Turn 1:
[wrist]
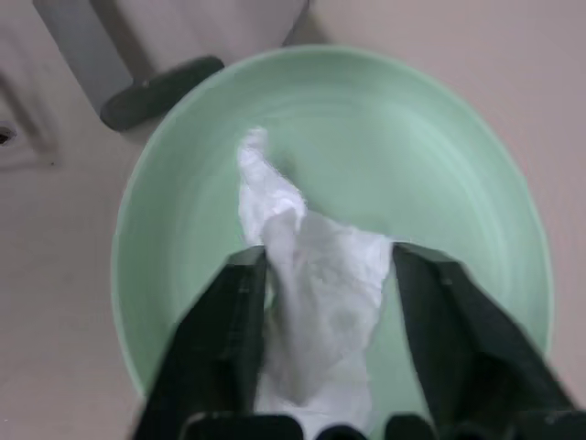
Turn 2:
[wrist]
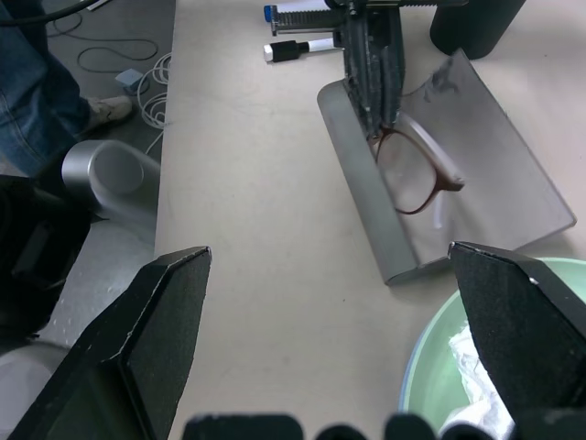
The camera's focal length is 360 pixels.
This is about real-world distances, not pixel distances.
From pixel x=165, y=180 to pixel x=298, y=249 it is 11 centimeters.
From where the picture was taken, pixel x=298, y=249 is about 23 centimeters away.
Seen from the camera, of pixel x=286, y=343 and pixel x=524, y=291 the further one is pixel x=286, y=343.
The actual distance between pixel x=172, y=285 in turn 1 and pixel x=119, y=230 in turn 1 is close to 3 centimeters.
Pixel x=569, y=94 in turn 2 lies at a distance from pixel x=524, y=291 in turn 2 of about 31 centimeters.
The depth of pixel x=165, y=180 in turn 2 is 25 centimeters.
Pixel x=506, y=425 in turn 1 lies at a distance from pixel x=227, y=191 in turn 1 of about 12 centimeters.
